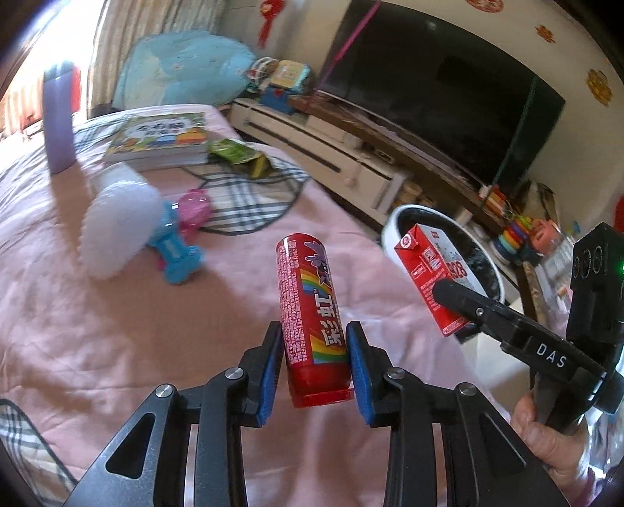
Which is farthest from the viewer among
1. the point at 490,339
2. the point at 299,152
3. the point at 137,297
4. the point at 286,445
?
the point at 299,152

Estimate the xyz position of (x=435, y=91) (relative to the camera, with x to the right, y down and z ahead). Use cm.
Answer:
(57.1, -83.6, 80.8)

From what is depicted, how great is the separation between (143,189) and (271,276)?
0.13 m

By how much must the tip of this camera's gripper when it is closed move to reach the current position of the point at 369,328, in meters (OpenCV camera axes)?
(0.046, 0.017, 0.065)

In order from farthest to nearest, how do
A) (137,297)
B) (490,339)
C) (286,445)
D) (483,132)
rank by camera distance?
1. (483,132)
2. (490,339)
3. (137,297)
4. (286,445)

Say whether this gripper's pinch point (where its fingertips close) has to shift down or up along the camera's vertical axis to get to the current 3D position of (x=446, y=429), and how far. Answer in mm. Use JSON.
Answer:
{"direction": "down", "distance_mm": 21}

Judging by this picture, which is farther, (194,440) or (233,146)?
(233,146)

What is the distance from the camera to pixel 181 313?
0.15 metres

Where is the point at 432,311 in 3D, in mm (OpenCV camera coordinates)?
(83, 31, 155)

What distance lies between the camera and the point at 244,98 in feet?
4.12

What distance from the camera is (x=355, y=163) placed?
104.1 centimetres

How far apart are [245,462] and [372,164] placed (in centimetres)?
112.5

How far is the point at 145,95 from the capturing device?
0.95 metres

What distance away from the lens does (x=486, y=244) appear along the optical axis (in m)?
0.91

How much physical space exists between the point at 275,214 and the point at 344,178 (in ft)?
3.12

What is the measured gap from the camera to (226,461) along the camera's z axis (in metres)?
0.04

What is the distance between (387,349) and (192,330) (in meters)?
0.15

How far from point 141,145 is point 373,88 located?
3.950 ft

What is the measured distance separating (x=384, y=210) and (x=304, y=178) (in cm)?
88.2

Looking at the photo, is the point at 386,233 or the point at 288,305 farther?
the point at 386,233

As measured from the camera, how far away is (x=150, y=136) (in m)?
0.26

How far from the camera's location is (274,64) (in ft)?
3.58

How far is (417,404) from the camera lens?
0.06 m

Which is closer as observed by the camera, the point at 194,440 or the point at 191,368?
the point at 194,440

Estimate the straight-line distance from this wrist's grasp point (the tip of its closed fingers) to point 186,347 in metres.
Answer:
0.09

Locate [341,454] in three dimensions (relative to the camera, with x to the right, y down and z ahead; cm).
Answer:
(1.7, 12.3, 12.3)

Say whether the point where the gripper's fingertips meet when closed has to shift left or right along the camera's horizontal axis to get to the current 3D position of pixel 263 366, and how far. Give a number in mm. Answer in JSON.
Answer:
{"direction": "left", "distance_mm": 19}
